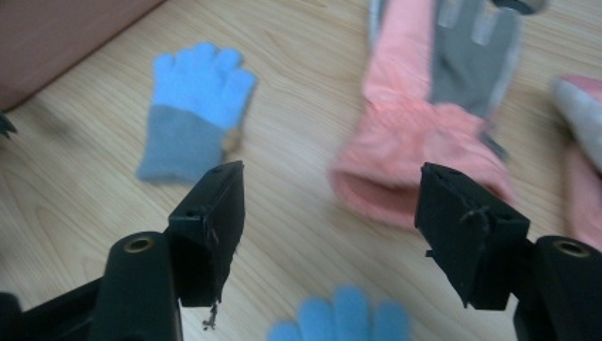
Edge to edge, the light blue fleece glove at pixel (203,84) spans 7 centimeters.
